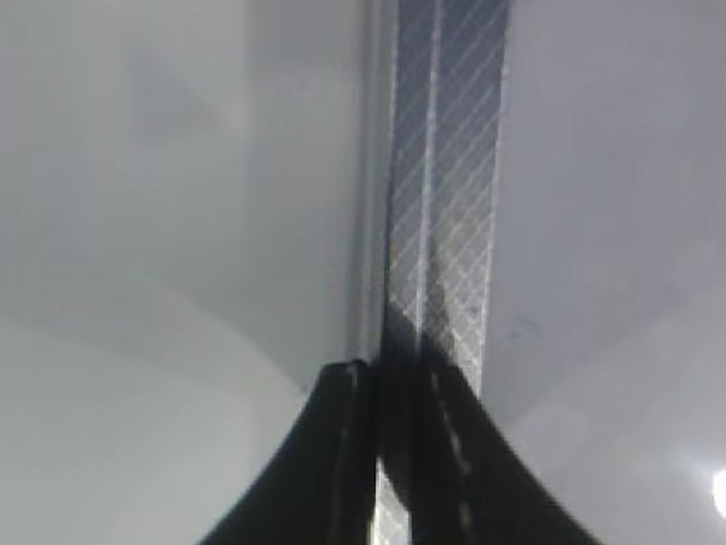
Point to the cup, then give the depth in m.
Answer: Not in this picture.
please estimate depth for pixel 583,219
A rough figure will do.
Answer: 0.14 m.
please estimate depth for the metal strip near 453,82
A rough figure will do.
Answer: 0.12 m.
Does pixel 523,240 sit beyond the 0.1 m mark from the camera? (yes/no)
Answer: Yes.
